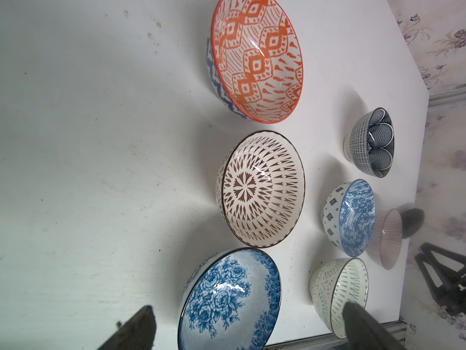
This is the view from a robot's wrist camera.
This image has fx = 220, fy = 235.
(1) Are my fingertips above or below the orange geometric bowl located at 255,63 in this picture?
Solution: Below
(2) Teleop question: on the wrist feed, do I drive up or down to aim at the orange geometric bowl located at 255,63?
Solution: Up
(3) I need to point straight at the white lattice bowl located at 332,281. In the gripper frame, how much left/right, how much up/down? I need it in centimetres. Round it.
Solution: Right: 12 centimeters, down: 17 centimeters
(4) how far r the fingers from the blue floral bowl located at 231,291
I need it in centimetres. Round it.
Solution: Around 18 centimeters
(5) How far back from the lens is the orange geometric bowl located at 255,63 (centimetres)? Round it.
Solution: Around 26 centimeters
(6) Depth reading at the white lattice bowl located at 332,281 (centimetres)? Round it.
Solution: Around 32 centimeters
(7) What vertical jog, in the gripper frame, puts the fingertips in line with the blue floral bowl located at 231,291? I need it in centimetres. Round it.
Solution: Down: 13 centimeters
